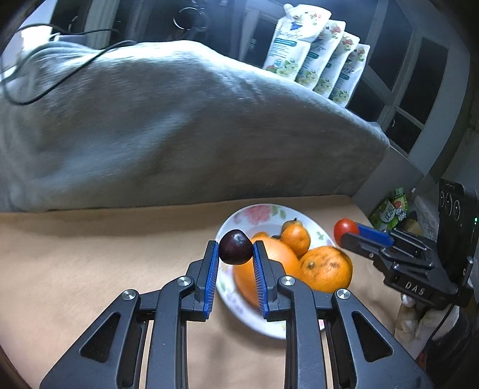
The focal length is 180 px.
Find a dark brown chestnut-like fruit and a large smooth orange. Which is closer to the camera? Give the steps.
Dark brown chestnut-like fruit: pixel (235, 245), depth ≈ 11.6 cm
Large smooth orange: pixel (278, 251), depth ≈ 16.3 cm
Depths: 11.6 < 16.3
Answer: dark brown chestnut-like fruit
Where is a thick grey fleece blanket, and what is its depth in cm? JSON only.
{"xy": [167, 123], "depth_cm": 14.5}
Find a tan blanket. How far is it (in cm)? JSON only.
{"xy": [104, 255], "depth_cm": 15.9}
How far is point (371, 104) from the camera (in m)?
1.161
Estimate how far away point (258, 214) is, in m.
0.247
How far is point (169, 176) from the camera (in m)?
0.179
